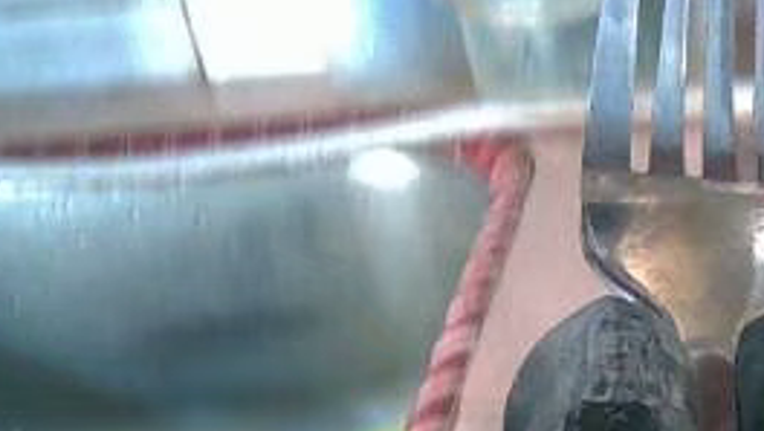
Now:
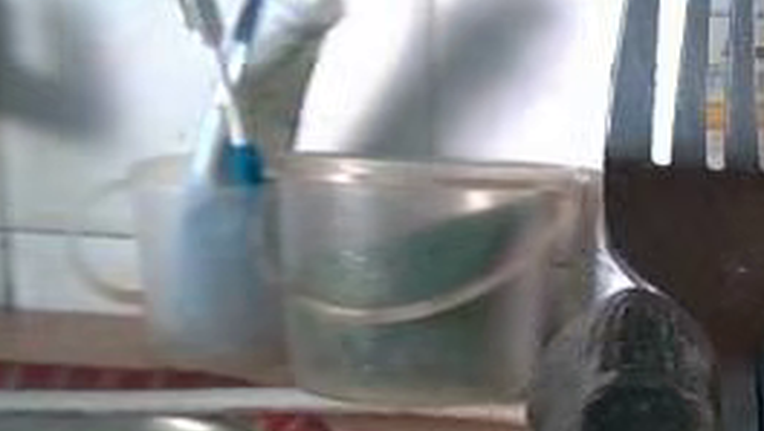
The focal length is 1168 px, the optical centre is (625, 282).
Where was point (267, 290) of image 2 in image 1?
[440, 8]
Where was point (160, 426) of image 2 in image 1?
[362, 168]
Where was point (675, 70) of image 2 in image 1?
moved
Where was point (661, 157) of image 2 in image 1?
moved
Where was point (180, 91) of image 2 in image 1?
out of view
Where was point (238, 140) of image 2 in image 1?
out of view
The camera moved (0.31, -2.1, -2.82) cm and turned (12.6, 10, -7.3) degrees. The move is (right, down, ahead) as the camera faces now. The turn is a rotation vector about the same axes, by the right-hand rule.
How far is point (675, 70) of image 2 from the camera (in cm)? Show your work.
In image 1: it moved, so can't triangulate
Estimated depth ≈ 12.3 cm
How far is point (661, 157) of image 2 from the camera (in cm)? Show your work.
In image 1: it moved, so can't triangulate
Estimated depth ≈ 11.8 cm
